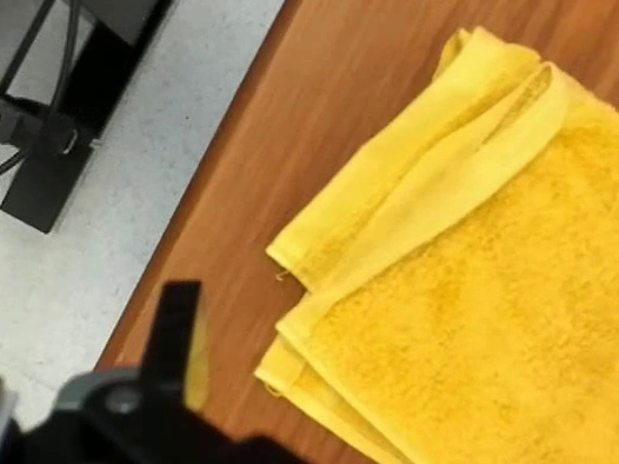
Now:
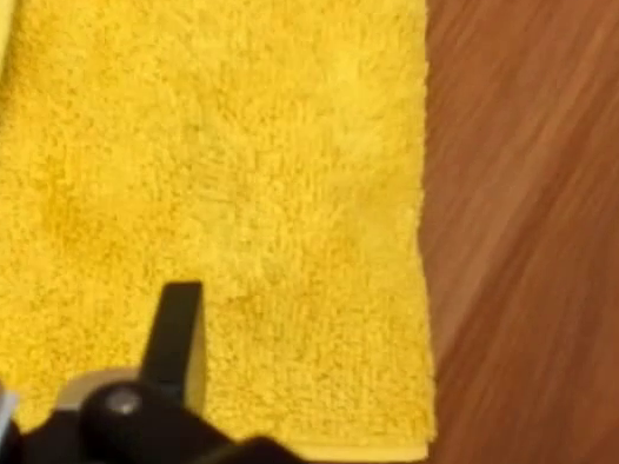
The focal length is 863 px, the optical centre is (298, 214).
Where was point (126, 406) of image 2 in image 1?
on the gripper
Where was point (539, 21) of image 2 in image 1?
out of view
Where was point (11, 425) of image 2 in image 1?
on the gripper
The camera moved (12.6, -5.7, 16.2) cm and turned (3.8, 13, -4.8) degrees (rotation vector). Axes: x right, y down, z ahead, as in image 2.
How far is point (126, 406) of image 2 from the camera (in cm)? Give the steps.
Match in image 1: it moves with the camera, so can't triangulate
Depth ≈ 11.2 cm
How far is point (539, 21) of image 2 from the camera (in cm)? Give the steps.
Match in image 1: out of view, so can't triangulate
Depth ≈ 28.0 cm
